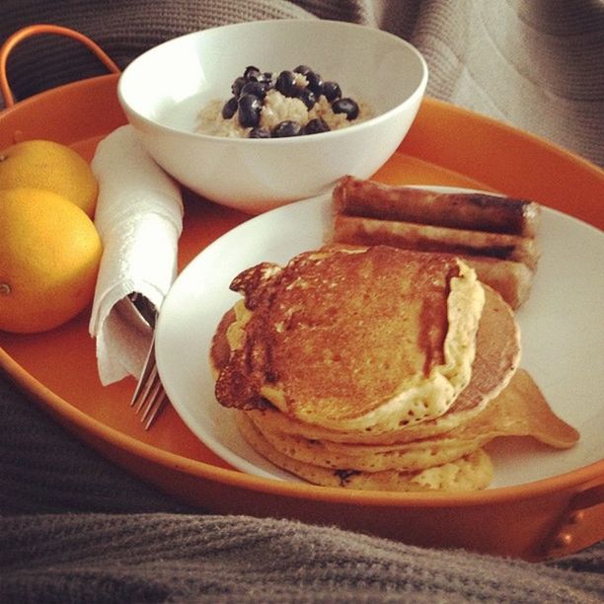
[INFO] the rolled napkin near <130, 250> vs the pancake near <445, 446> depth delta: 8 cm
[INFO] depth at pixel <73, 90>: 68 cm
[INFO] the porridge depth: 59 cm
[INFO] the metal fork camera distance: 51 cm
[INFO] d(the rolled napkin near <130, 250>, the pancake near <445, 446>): 18 cm
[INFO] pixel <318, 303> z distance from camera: 48 cm
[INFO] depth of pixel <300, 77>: 61 cm
